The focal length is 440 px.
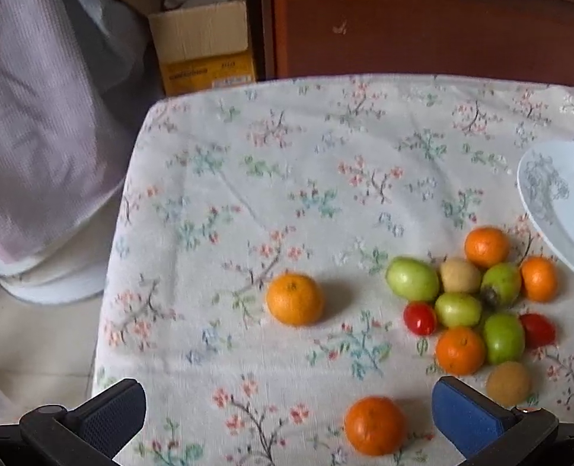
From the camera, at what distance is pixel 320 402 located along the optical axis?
237 mm

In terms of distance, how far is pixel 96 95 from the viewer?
486 millimetres

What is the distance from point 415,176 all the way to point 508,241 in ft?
0.33

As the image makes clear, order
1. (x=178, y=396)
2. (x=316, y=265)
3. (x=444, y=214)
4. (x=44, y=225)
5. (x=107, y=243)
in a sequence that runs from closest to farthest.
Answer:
1. (x=178, y=396)
2. (x=316, y=265)
3. (x=444, y=214)
4. (x=44, y=225)
5. (x=107, y=243)

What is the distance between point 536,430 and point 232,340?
0.21 metres

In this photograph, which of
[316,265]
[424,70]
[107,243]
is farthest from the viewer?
[107,243]

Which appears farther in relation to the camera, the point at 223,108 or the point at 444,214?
the point at 223,108

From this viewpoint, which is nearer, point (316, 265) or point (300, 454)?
point (300, 454)

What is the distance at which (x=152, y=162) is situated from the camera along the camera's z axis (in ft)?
1.25

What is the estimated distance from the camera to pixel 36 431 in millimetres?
78

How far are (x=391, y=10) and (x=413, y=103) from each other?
9.9 centimetres

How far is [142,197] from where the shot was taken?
1.150 ft

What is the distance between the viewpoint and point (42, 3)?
0.39 meters

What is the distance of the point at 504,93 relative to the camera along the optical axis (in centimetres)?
45.6

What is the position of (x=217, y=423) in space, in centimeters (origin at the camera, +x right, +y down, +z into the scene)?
(-3.9, 10.5, 22.8)

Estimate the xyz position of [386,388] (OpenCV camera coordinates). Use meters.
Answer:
(0.058, 0.090, 0.243)

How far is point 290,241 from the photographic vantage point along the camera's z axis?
32.0cm

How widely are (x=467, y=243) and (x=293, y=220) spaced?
129mm

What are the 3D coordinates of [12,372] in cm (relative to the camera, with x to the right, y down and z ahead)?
(-44.4, 21.4, 58.9)

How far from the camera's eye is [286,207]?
34.3 centimetres

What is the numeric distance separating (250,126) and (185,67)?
0.22m

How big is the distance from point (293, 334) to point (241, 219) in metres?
0.11
